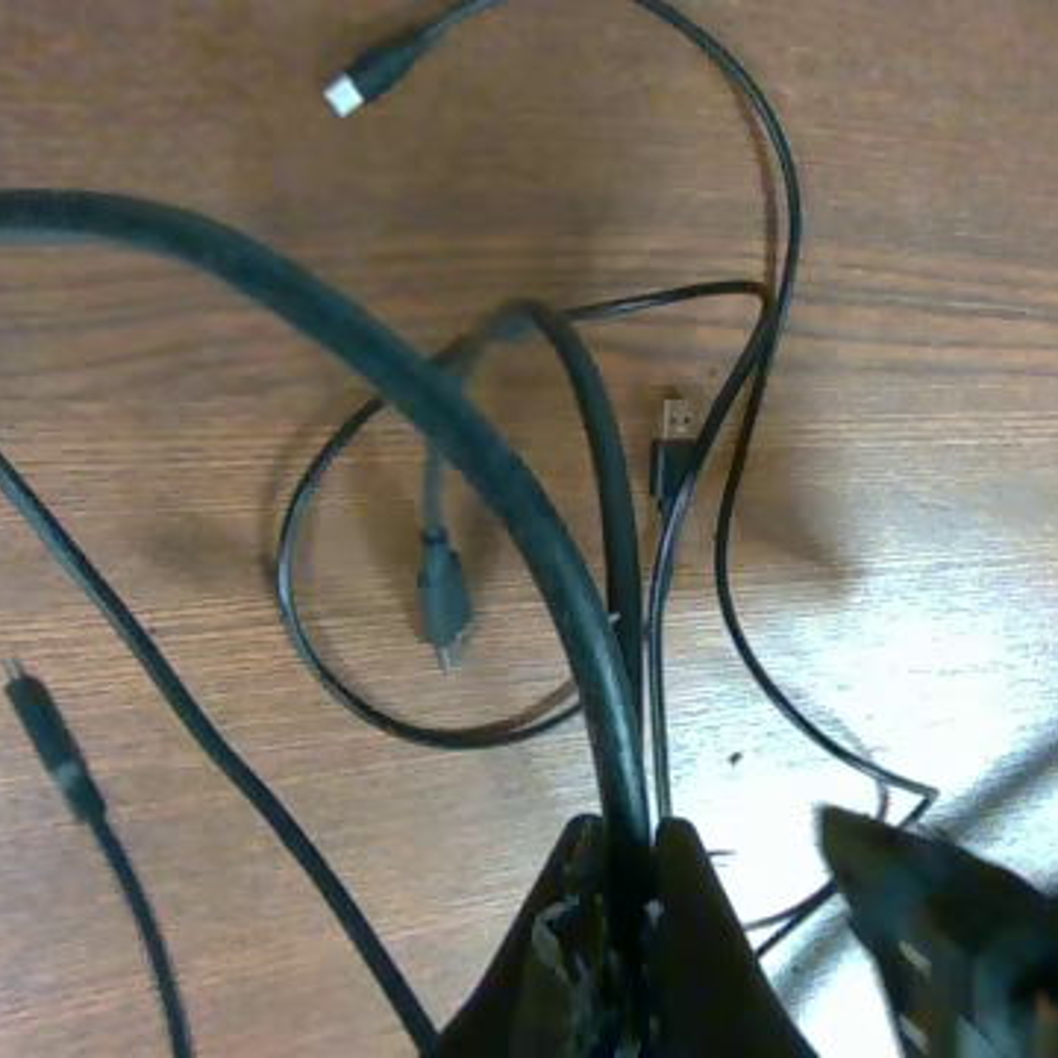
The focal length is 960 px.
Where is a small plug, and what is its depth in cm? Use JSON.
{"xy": [445, 574], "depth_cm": 27.3}
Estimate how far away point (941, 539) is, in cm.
33.8
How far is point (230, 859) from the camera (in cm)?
26.9
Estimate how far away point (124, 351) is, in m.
0.234
